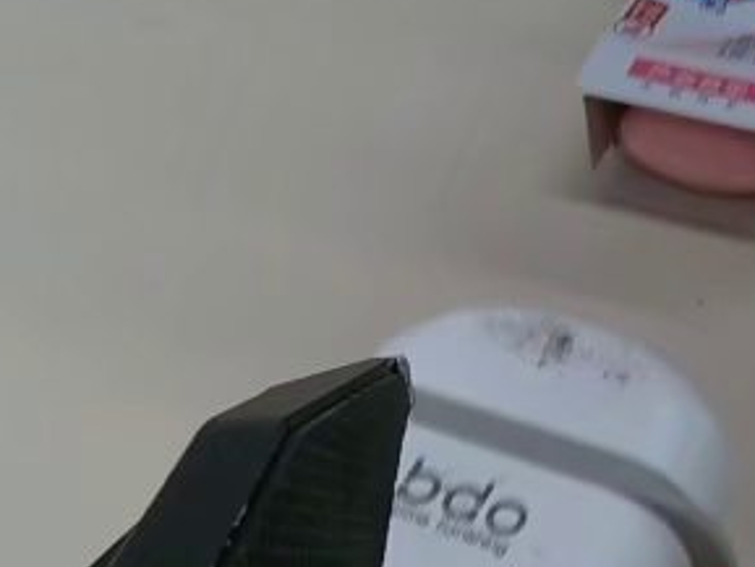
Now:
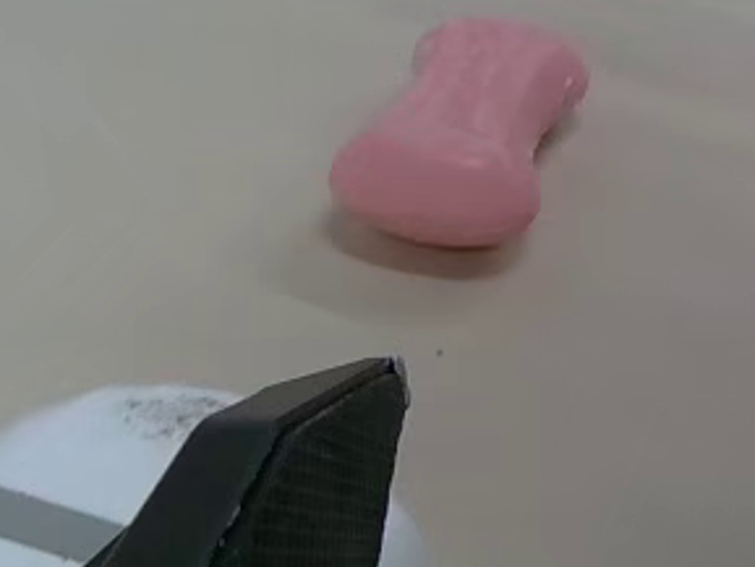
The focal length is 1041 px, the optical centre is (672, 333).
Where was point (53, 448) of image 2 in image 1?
[431, 356]
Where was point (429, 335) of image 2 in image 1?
[692, 285]
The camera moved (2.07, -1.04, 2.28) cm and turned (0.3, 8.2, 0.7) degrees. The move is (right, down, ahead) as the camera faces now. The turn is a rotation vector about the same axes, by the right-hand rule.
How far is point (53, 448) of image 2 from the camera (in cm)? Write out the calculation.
In image 1: (431, 356)
Lens distortion: too large to triangulate
Depth ≈ 13.9 cm
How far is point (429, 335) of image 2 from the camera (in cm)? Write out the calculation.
In image 1: (692, 285)
Lens distortion: small
Corrected for the turn = (692, 285) rotated by (-0.3, -8.2, -0.7) degrees = (542, 291)
Shift in x = 542 - 429 = 113 px
Pixels from centre = 542 - 672 = -130 px
Depth = (focal length * move right - pixels from centre * move ahead) / shift = (1041 * 2.07 - (-130) * 2.28) / 113 = (2154.87 - (-296.4)) / 113 = 2451.27 / 113 = 21.7 cm
